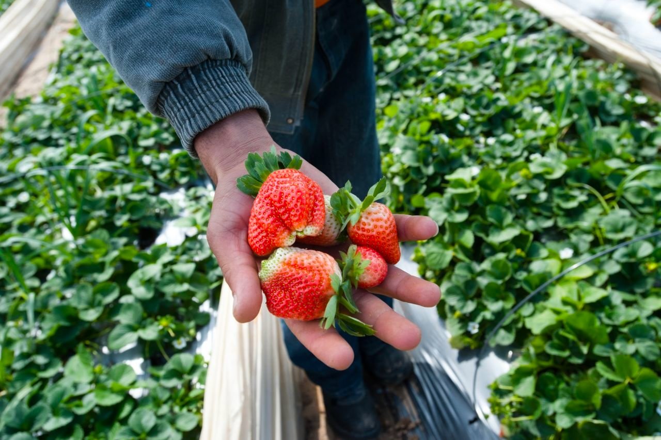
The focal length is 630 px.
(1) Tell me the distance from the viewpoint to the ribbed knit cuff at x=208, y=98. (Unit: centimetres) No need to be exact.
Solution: 57
